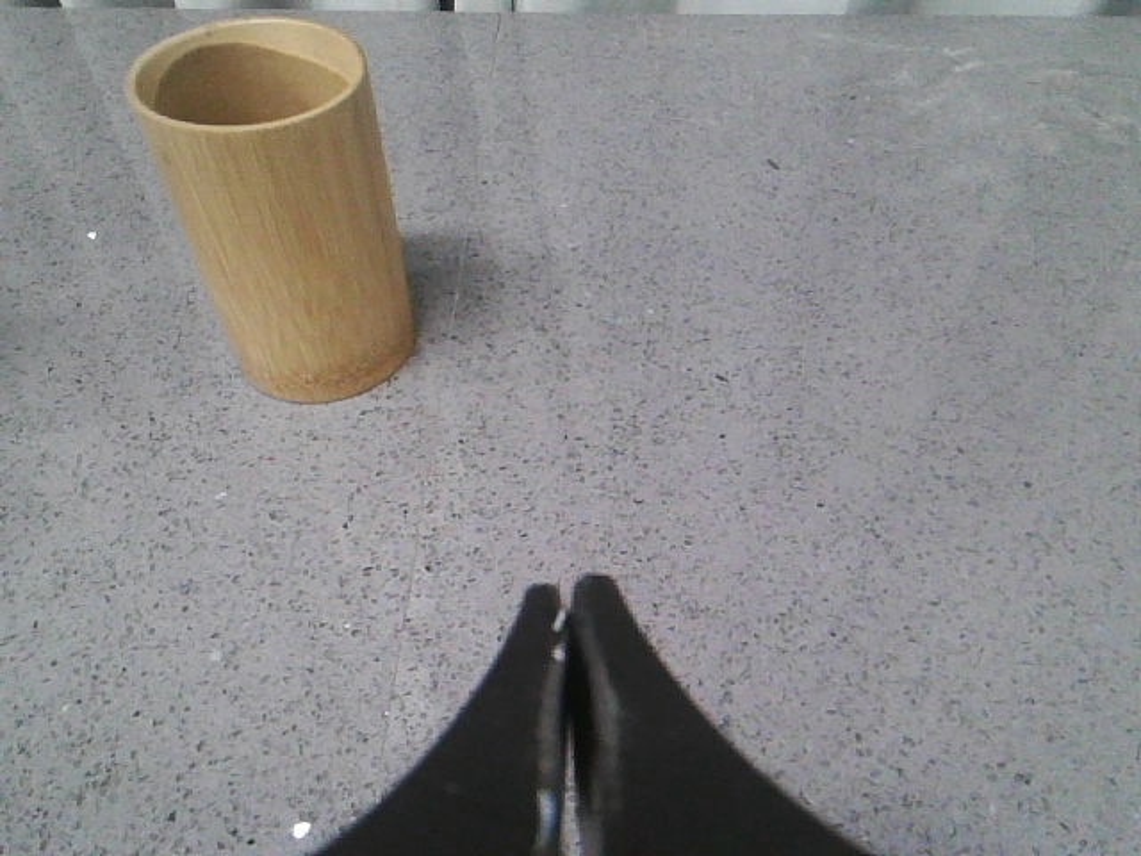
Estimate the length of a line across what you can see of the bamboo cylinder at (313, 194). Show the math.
True size: about 7.4 cm
Opposite edges: (191, 245), (384, 166)
Apparent size = sqrt((384 - 191)^2 + (245 - 166)^2) = 209 px
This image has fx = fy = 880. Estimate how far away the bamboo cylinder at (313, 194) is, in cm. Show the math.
Distance from the camera = focal length * true size / apparent size = 880 * 7.4 / 209 = 31.2 cm
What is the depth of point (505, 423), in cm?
36.7
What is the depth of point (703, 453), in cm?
35.6
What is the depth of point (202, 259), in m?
0.316
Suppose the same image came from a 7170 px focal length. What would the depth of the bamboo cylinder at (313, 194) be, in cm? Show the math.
Distance from the camera = focal length * true size / apparent size = 7170 * 7.4 / 209 = 253.9 cm
